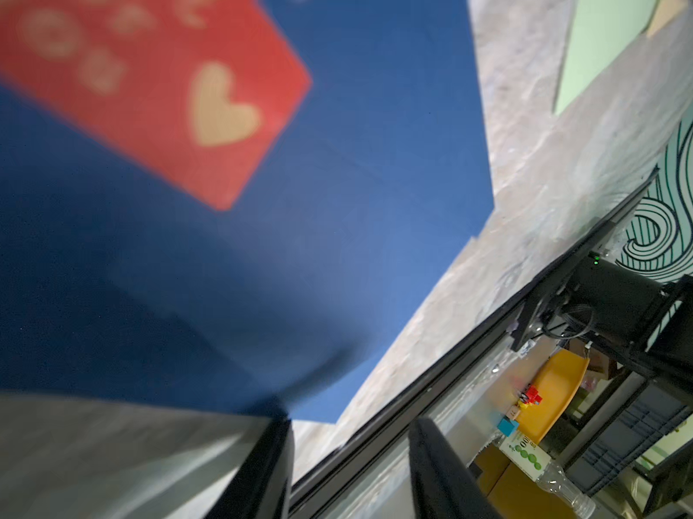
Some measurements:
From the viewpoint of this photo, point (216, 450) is 0.082 m away.
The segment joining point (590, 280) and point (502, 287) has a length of 0.161 m.
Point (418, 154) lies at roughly 0.081 m from the camera.
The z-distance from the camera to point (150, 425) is 0.065 m.
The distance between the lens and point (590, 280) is 0.280 m.
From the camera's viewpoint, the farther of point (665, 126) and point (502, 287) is point (665, 126).
